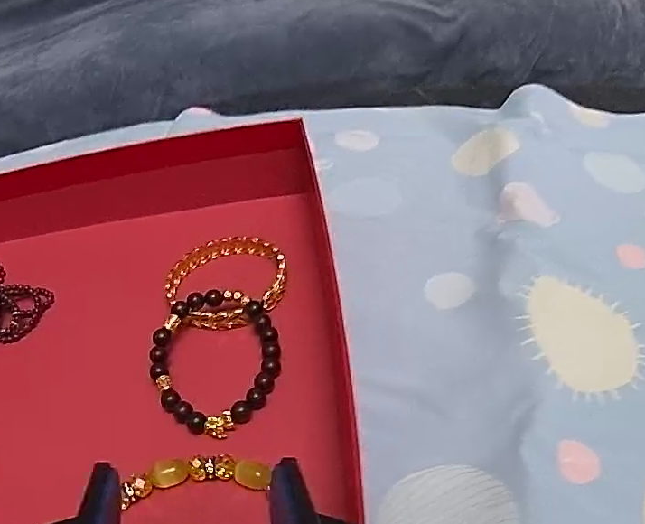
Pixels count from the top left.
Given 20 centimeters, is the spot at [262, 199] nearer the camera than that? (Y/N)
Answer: N
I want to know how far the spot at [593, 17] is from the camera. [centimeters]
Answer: That's 80.8 centimeters.
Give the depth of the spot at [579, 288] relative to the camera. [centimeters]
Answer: Maybe 24.8 centimeters.
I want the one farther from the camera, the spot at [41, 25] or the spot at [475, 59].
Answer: I'd go with the spot at [41, 25].
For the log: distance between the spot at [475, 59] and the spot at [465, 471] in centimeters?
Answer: It comes to 76.1 centimeters.
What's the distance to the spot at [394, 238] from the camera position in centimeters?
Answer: Close to 28.7 centimeters.
